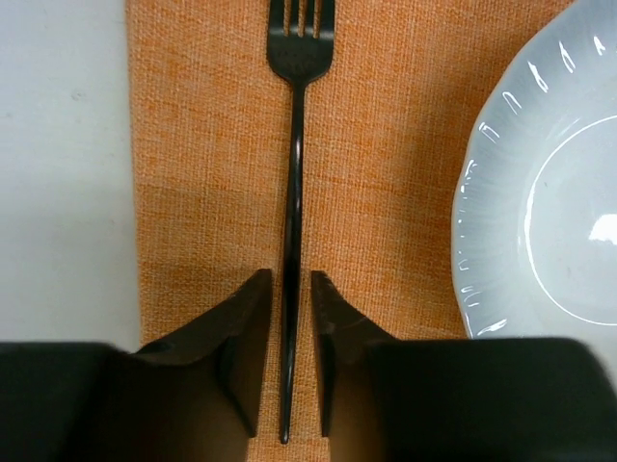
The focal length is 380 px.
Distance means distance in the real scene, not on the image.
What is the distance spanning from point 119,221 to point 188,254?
0.038m

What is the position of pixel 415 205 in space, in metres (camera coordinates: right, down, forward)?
(0.045, -0.013, 0.161)

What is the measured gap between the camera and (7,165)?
0.518 ft

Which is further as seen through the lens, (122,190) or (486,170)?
(122,190)

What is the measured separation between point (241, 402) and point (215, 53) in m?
0.122

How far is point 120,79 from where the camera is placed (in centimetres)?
15.6

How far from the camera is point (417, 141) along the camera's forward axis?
158 millimetres

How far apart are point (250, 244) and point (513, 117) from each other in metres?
0.107

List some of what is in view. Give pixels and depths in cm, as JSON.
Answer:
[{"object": "slim metal fork", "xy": [294, 192], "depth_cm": 15.2}, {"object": "round glossy plate", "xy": [540, 192], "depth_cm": 14.9}]

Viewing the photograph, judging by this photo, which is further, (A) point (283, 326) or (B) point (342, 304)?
(A) point (283, 326)

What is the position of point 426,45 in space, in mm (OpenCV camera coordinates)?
(47, -78, 153)

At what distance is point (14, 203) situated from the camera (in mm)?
160

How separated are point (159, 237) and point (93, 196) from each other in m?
0.040

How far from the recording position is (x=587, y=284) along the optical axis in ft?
0.518

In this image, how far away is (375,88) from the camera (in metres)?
0.153

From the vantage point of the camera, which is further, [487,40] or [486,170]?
[487,40]

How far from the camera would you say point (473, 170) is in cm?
12.6

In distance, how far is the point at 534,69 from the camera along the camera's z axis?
124 millimetres
